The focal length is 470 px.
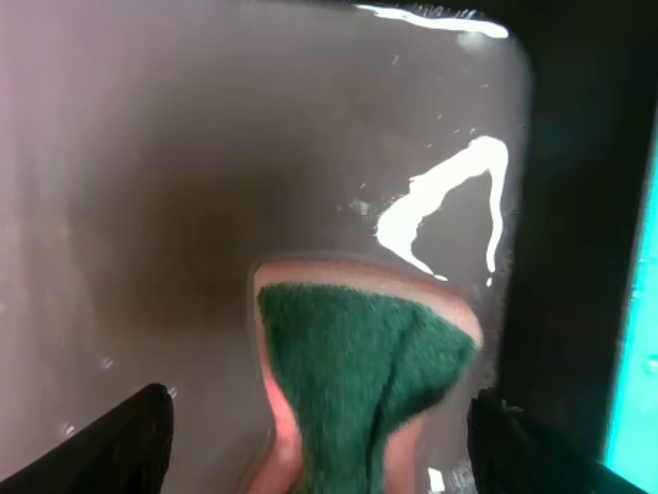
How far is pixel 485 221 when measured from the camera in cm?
11.8

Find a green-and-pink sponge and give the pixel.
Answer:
[355,365]

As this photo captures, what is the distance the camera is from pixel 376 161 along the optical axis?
117mm

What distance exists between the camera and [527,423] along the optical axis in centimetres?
7.8

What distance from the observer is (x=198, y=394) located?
4.84 inches

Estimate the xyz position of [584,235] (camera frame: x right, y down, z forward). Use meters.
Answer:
(0.052, -0.002, 0.094)

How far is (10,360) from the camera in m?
0.12

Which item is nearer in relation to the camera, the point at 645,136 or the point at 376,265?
the point at 645,136

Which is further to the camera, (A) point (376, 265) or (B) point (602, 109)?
(A) point (376, 265)

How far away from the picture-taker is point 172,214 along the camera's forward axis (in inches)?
4.63

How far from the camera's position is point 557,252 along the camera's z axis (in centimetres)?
10.1

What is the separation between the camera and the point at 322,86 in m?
0.12

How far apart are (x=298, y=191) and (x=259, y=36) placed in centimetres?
3.9

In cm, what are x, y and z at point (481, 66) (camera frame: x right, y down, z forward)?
(3.8, -4.4, 11.5)

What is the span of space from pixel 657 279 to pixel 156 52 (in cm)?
14.1

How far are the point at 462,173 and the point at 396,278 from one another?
0.102ft

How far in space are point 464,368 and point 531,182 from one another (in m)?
0.05
